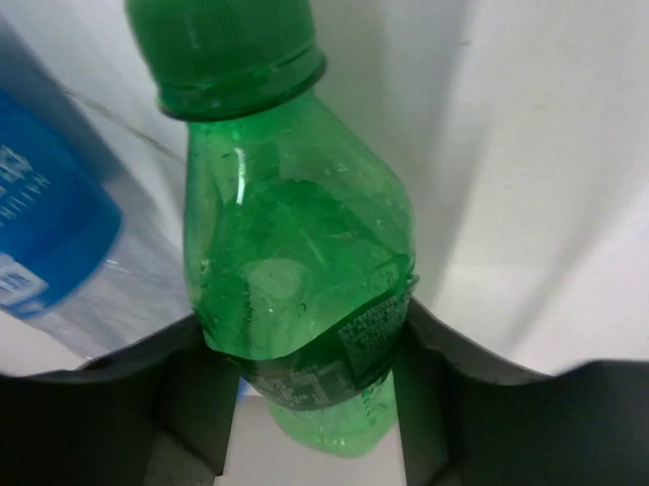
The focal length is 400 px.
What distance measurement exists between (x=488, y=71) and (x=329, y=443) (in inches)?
4.80

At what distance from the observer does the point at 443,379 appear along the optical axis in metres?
0.07

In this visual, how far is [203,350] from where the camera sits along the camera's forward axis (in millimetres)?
94

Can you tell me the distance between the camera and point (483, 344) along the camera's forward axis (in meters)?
0.20

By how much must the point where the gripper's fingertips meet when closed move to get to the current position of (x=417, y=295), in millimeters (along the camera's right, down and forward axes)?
(42, 5, 24)

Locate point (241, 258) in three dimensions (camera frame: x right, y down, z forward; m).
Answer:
(-0.020, 0.004, 0.087)

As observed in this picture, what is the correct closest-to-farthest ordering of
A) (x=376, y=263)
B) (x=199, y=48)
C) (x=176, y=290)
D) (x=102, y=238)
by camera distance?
(x=199, y=48)
(x=376, y=263)
(x=102, y=238)
(x=176, y=290)

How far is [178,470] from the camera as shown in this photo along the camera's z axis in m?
0.08

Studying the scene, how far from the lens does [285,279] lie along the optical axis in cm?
8.7

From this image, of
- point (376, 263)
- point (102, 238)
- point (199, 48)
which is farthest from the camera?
point (102, 238)

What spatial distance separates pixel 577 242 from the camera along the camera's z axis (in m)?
0.14

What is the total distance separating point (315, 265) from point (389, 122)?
0.158 feet

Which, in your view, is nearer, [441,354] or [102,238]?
[441,354]

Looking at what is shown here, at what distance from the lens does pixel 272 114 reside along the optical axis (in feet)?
0.26

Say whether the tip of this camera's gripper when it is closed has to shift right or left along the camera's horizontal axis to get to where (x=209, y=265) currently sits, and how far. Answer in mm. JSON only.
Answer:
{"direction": "left", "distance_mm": 22}

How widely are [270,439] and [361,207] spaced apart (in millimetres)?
246

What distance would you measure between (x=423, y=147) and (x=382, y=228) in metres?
0.04

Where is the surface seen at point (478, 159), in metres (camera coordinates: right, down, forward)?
(0.042, -0.024, 0.117)

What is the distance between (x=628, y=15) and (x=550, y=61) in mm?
16

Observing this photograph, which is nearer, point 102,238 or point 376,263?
point 376,263

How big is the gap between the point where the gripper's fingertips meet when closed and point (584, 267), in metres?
0.10

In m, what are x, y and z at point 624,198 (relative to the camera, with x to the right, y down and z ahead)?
(0.091, -0.013, 0.124)

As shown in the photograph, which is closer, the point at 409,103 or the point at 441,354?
the point at 441,354

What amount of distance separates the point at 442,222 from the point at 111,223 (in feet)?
0.35

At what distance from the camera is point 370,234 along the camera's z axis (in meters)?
0.09

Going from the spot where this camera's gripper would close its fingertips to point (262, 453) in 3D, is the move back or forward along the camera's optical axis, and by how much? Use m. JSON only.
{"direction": "forward", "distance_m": 0.126}

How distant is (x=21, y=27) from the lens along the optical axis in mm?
96
